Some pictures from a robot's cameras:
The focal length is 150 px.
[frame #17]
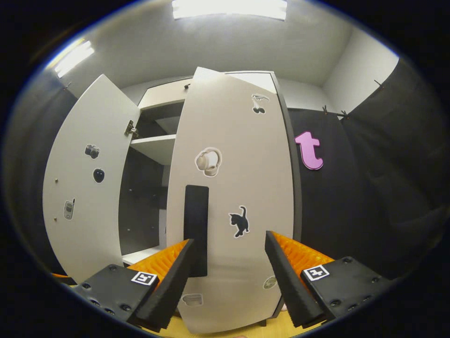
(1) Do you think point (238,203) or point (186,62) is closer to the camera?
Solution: point (238,203)
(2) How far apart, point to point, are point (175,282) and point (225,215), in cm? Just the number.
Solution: 18.4
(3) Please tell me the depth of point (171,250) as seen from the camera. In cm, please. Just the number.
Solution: 11.3
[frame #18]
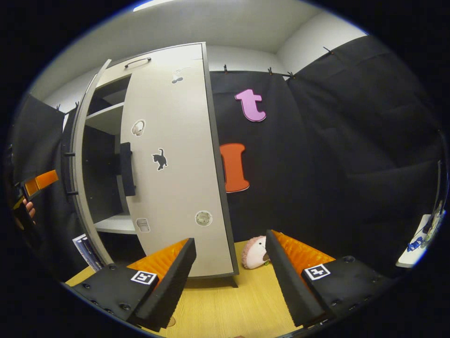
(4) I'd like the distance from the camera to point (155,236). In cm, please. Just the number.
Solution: 31.8
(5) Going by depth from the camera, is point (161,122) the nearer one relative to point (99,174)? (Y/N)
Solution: Y
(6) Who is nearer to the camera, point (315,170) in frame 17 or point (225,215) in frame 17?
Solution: point (225,215) in frame 17
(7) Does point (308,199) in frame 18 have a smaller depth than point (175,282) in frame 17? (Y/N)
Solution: N
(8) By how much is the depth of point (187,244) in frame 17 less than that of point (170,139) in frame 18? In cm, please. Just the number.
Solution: 21.3
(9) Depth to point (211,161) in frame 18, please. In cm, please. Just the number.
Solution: 35.9
